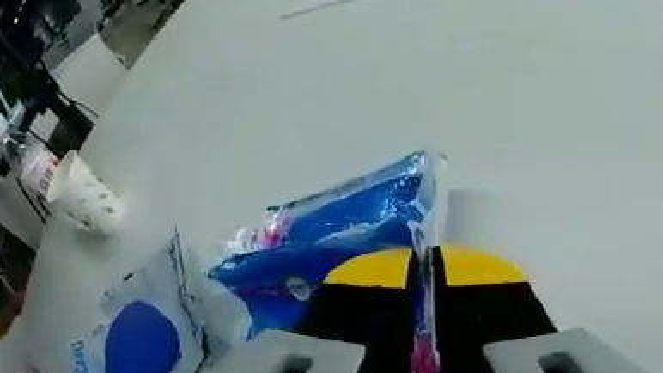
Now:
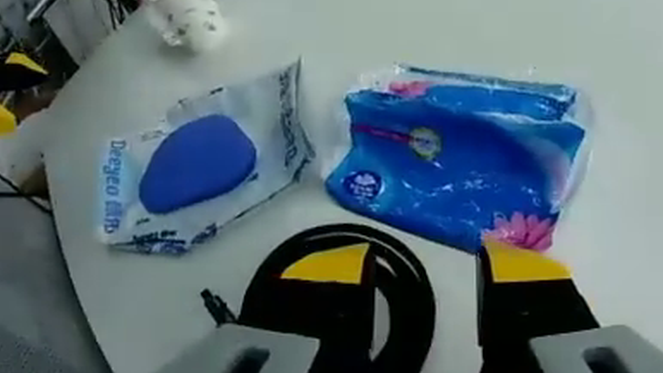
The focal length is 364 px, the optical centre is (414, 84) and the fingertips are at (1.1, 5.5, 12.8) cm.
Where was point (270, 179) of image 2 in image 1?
[192, 354]
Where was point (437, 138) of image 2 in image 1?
[305, 281]
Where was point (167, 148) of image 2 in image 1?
[113, 341]
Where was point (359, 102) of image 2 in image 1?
[220, 275]
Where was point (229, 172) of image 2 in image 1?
[164, 353]
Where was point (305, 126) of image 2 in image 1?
[196, 298]
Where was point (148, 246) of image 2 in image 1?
out of view
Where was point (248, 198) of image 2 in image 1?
out of view
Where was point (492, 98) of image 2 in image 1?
[345, 210]
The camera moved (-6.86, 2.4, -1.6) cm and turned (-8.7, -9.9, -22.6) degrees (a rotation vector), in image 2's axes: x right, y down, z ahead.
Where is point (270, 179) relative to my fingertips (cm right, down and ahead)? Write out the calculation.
Same point in image 1: (192, 354)
Lens distortion: too large to triangulate
Depth by eye ≈ 20.1 cm
Right of the camera ≈ -8.7 cm
Down from the camera ≈ 5.7 cm
From the fingertips = (right, down, depth) - fingertips = (-8.7, 5.7, 20.1) - (1.1, 5.5, 12.8) = (-9.8, 0.2, 7.3) cm
Would closing now pinch that exact spot? no
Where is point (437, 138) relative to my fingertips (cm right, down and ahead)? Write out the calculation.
Same point in image 1: (305, 281)
Lens distortion: too large to triangulate
Depth by eye ≈ 19.5 cm
Right of the camera = (x - centre x) * depth / focal length = (437 - 414) * 19.5 / 364 = 1.2 cm
Down from the camera = (y - centre y) * depth / focal length = (138 - 84) * 19.5 / 364 = 2.9 cm
From the fingertips = (right, down, depth) - fingertips = (1.2, 2.9, 19.5) - (1.1, 5.5, 12.8) = (0.1, -2.6, 6.7) cm
Would closing now pinch that exact spot? no
